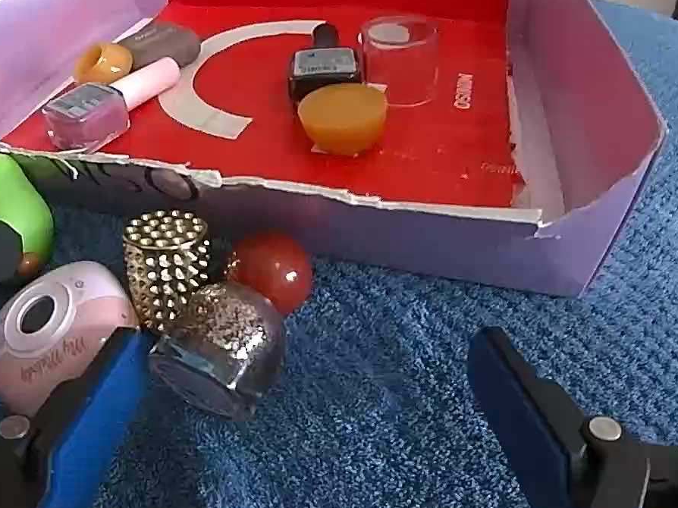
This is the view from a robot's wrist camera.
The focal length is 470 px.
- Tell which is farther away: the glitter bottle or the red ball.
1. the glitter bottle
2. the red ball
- 2.
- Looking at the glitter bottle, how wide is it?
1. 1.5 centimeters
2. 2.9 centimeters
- 2.
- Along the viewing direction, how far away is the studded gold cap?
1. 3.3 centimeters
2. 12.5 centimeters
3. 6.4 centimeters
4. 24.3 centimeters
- 2.
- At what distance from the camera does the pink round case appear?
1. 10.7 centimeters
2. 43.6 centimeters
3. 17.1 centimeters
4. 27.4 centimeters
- 1.
